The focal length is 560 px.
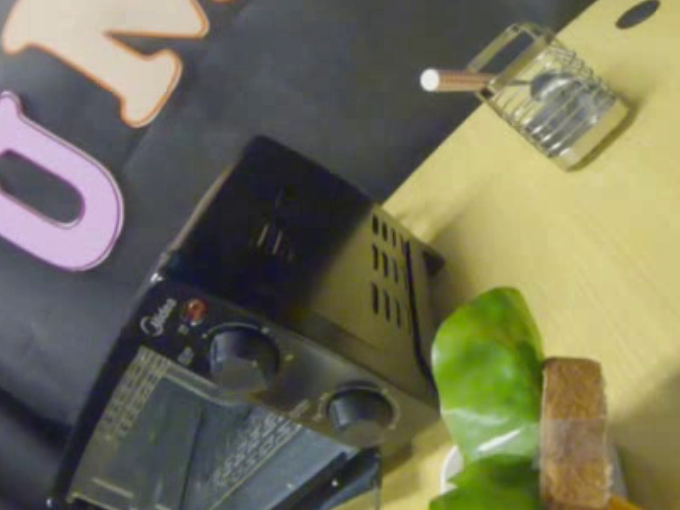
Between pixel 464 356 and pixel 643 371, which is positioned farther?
pixel 643 371

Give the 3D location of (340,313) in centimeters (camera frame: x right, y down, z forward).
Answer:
(0.0, 3.6, 30.0)

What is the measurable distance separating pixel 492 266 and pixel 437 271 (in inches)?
2.94

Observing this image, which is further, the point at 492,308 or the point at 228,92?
the point at 228,92

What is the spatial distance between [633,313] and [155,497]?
1.411 feet

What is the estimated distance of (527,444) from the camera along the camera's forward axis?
0.11 m

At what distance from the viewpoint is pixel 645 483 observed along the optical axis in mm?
172

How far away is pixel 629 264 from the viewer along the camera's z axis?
0.26 metres

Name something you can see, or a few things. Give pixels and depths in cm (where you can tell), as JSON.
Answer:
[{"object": "black toaster oven", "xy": [249, 388], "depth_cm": 27.0}, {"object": "lettuce leaf", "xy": [487, 422], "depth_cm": 12.0}, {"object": "glass holder", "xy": [556, 96]}, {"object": "bread slice", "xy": [572, 505], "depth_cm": 9.3}]

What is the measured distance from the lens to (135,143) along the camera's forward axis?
0.74m

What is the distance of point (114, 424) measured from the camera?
333 millimetres

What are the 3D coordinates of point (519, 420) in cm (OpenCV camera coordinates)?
(3.9, 4.3, 11.5)

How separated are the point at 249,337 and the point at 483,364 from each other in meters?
0.16

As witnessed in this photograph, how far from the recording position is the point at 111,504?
40.7cm

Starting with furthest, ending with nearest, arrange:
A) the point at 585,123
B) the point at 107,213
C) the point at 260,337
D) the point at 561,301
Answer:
the point at 107,213 → the point at 585,123 → the point at 561,301 → the point at 260,337

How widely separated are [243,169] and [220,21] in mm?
392

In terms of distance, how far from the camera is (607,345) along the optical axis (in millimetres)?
242

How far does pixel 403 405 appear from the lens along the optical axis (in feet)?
0.92
